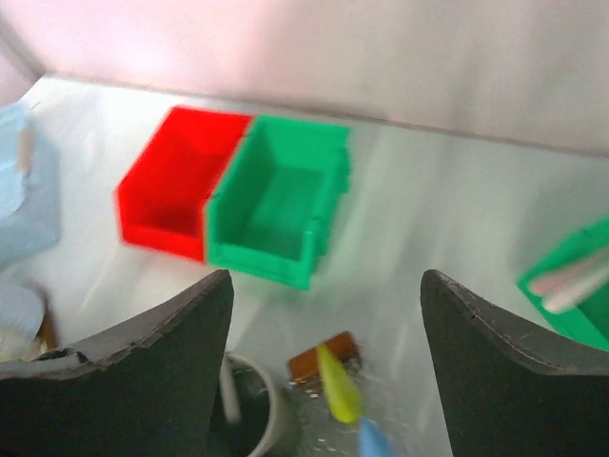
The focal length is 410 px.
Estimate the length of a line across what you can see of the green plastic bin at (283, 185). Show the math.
Real size ≈ 18.2 cm
Opposite edges: (255, 274), (298, 120)
Apparent size = √((298 - 255)² + (274 - 120)²) = 160 px
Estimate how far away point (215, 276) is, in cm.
13.2
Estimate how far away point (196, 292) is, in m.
0.116
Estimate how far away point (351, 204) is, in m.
0.495
